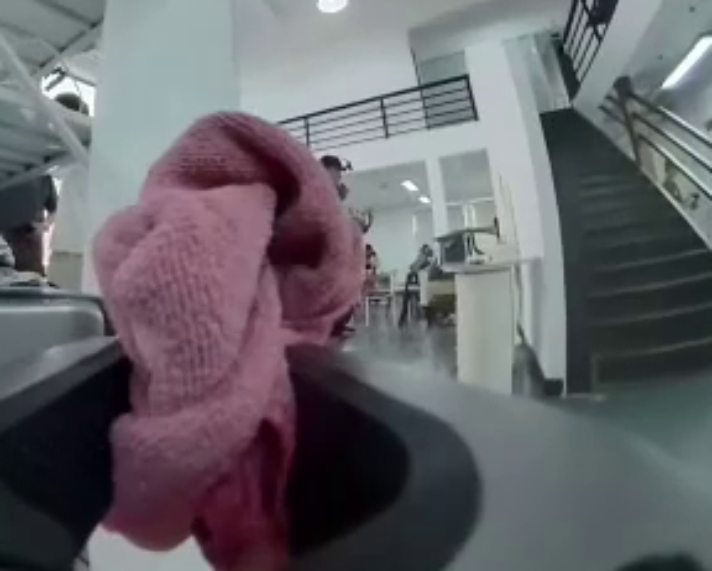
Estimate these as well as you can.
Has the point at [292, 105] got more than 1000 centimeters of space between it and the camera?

No.

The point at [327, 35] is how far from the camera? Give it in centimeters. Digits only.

633.1

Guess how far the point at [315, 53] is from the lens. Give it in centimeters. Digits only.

652.6

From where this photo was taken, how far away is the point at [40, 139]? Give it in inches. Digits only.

26.5

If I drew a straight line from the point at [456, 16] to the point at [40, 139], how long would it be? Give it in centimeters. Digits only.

705.4

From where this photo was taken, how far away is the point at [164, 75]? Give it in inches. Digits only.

20.0

